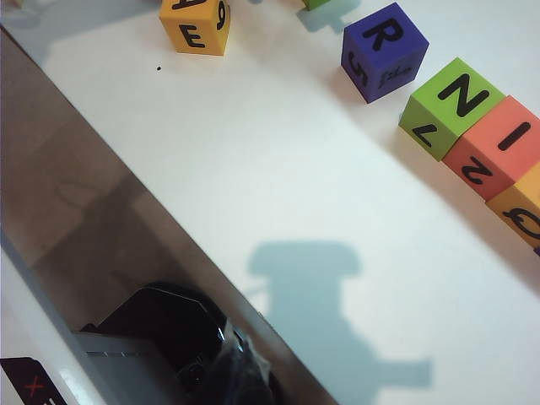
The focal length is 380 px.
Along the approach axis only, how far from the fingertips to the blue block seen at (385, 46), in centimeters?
27.8 centimeters
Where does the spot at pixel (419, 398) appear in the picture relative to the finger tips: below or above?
Below
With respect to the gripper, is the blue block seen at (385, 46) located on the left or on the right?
Right
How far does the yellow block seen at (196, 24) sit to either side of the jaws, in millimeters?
71 millimeters left
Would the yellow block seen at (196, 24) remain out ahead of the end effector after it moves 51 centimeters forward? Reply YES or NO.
NO
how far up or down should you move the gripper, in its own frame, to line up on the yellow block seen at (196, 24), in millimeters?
34 millimeters up
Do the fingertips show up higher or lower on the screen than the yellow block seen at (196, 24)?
Lower
